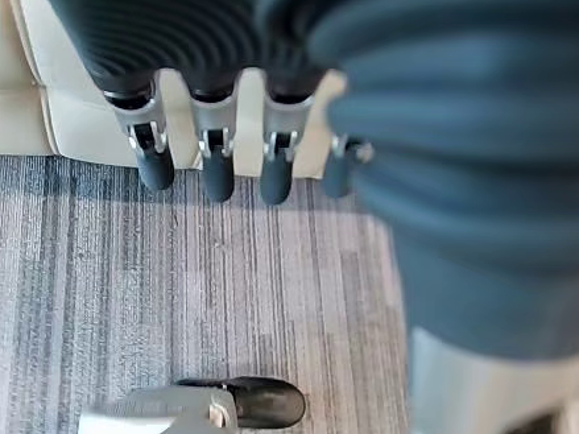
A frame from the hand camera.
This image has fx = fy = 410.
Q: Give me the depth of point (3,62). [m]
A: 0.346 m
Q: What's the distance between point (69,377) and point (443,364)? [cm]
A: 59.5 cm
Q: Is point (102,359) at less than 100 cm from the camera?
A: yep
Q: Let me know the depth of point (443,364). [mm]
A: 66 mm
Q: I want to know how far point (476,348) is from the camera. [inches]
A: 2.4 in
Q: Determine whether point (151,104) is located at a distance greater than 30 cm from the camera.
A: nope
